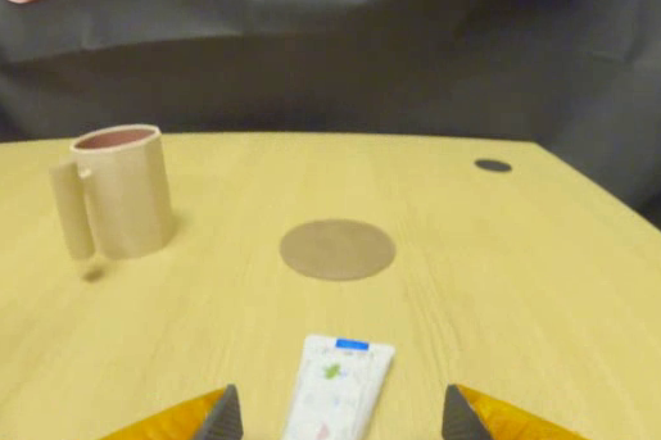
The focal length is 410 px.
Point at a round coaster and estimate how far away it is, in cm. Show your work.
Pixel: (336, 249)
Opposite edges: (279, 250), (395, 250)
Span in the image = 395 − 279 = 116 px
Physical span ≈ 9.4 cm
Depth = focal length × physical span ÷ span in the image = 410 × 9.4 ÷ 116 = 33.2 cm
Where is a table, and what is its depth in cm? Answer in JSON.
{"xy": [552, 321], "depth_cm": 24.5}
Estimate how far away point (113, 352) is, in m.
0.204
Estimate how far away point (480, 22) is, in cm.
57.0
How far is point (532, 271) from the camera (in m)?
0.303
